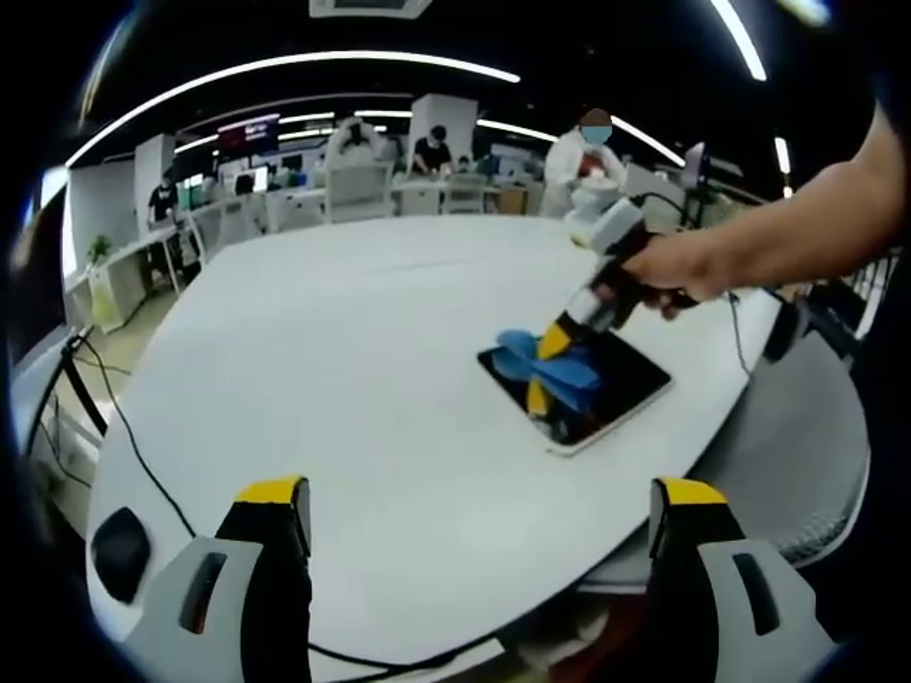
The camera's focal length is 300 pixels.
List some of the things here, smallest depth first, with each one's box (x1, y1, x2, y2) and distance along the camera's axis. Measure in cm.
- black tablet: [478, 332, 670, 454], 34.2 cm
- white desk: [87, 216, 746, 663], 34.7 cm
- white office chair: [325, 164, 394, 223], 180.7 cm
- computer monitor: [238, 165, 269, 192], 196.3 cm
- white desk: [275, 178, 501, 201], 292.9 cm
- white desk: [391, 178, 501, 216], 296.8 cm
- white office chair: [443, 174, 487, 213], 325.7 cm
- computer monitor: [282, 154, 303, 171], 400.6 cm

